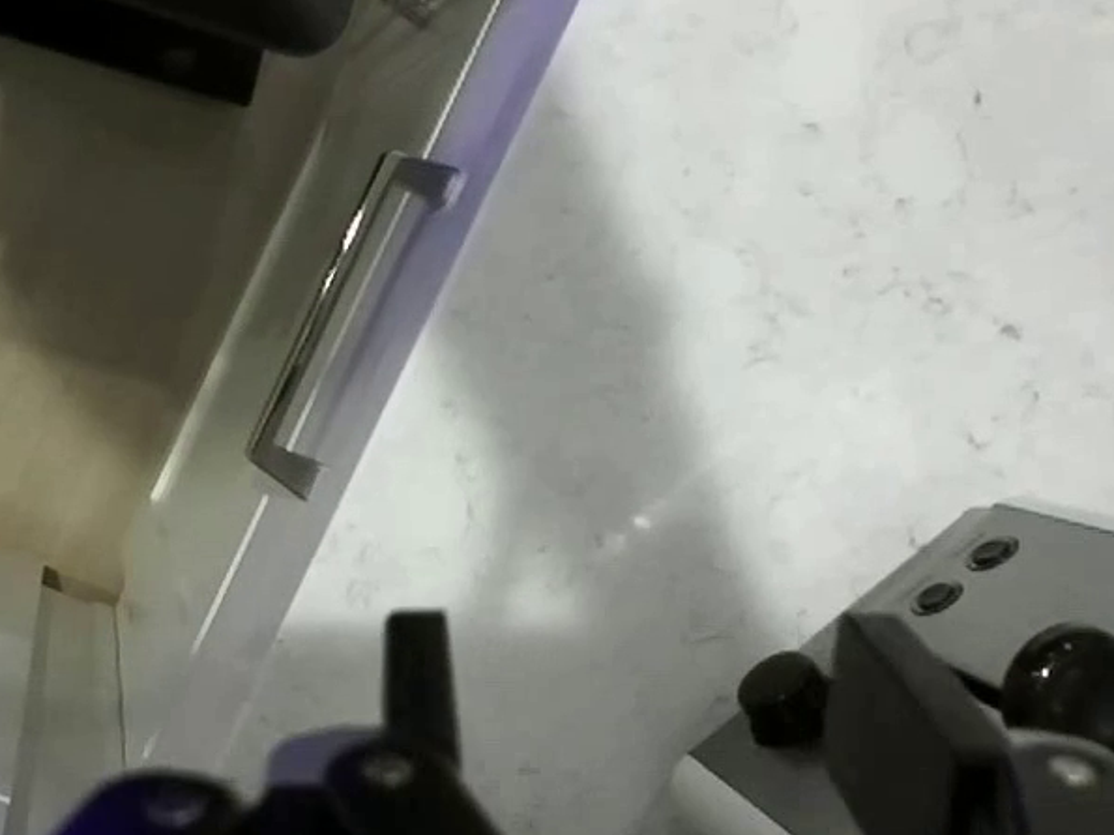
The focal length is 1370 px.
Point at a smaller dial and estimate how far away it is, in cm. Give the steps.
Location: (783, 697)
Opposite edges: (782, 652), (782, 749)
Size in pixels = 749 - 652 = 97 px
Physical size: about 2.9 cm
Distance = focal length * physical size / size in pixels = 1370 * 2.9 / 97 = 41.0 cm
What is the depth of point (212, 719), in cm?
47.5
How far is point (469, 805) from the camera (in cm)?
12.0
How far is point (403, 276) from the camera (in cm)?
53.4
